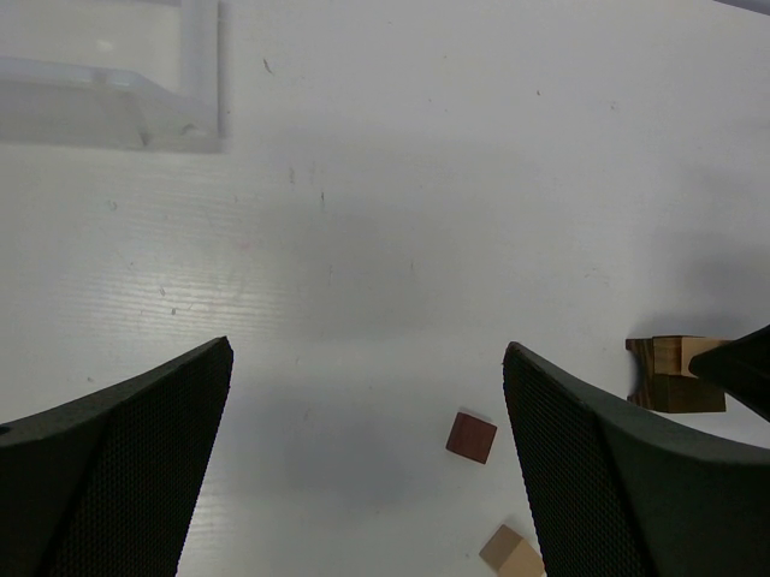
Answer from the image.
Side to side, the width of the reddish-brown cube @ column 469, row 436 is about 1.3 in.
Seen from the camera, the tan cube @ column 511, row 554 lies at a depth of 13.0 in.
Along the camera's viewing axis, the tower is 14.6 in out.
